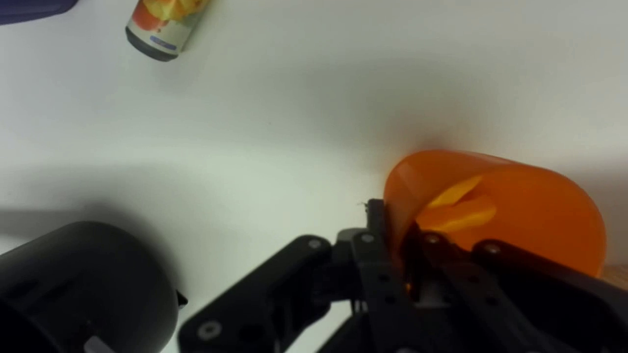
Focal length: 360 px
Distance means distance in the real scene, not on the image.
From pixel [215, 233] to pixel [610, 118] it is 235 millimetres.
The scene depth at pixel [346, 21] is 187 millimetres.
Looking through the camera, pixel [321, 223] is about 227 millimetres away.
Pixel [346, 21] and pixel [21, 189] sit about 250 millimetres from each other.
Out of pixel [389, 291] and pixel [21, 189], the one further from the camera is pixel [21, 189].
From the viewpoint of this photo, pixel [276, 88] is 204 millimetres away.
Of the two, pixel [215, 233] and pixel [610, 118], the farther is pixel [215, 233].
